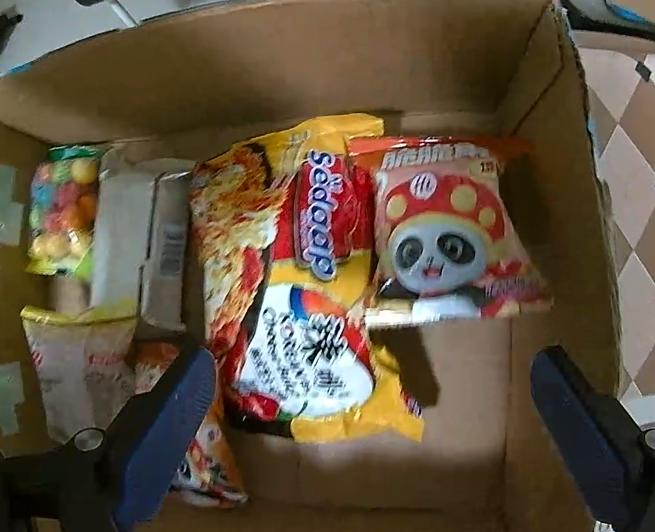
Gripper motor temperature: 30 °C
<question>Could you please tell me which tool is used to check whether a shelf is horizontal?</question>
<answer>A spirit level</answer>
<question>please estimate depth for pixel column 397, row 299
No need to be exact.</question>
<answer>7 inches</answer>
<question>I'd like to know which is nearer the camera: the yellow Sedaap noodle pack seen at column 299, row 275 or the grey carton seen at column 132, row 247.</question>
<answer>the yellow Sedaap noodle pack</answer>
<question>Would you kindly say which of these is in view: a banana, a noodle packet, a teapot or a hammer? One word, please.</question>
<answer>Noodles</answer>
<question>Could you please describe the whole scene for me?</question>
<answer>Several colourful food packets and a plain greyish pack are lying inside an open brown container. Two dark gripper fingers reach in from the lower left and right. Part of a tan and white checked surface shows on the right.</answer>
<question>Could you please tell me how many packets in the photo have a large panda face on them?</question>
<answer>Just one</answer>
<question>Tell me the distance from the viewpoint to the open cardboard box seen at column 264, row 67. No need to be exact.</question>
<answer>7 inches</answer>
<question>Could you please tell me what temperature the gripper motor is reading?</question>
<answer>The gripper motor is reading 30 °C.</answer>
